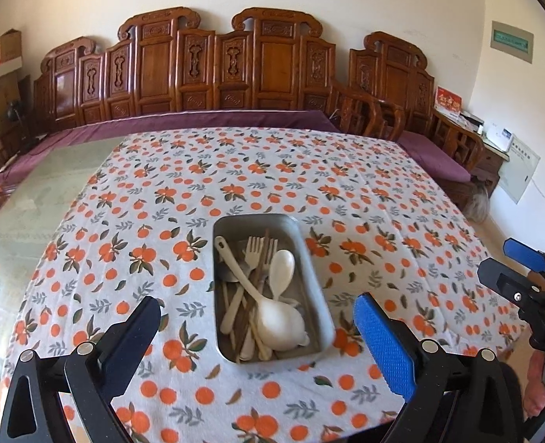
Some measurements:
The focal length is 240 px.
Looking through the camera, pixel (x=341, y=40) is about 115.0cm away.
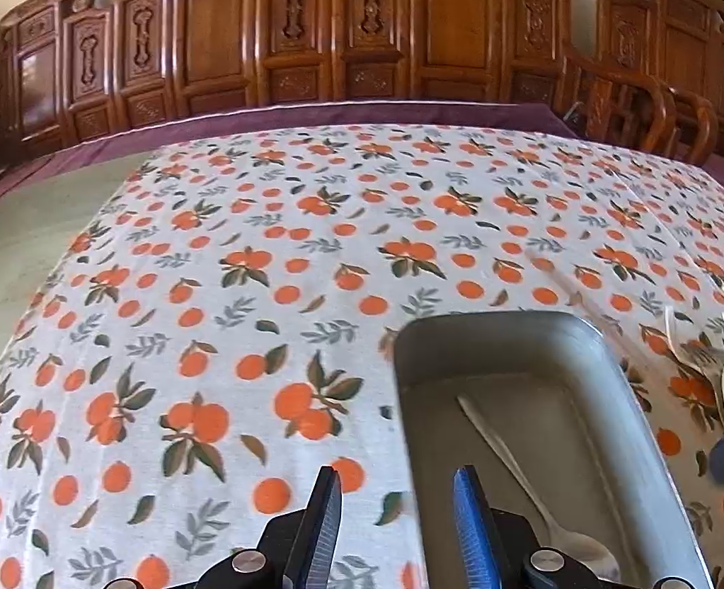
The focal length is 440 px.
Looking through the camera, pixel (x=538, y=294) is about 32.9cm away.
